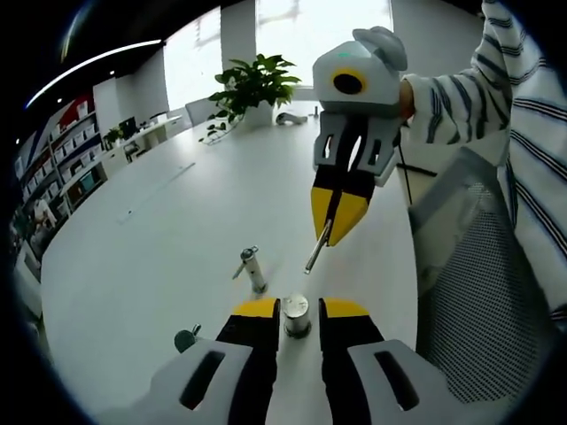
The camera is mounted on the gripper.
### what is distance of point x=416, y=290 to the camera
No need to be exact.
18cm.

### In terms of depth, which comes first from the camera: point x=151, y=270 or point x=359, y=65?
Point x=359, y=65.

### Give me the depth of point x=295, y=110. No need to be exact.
113cm.

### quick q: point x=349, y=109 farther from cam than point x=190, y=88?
No.

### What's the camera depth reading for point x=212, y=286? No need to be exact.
20cm.

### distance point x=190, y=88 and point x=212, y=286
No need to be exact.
384cm.

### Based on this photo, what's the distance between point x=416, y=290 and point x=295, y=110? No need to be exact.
126cm.

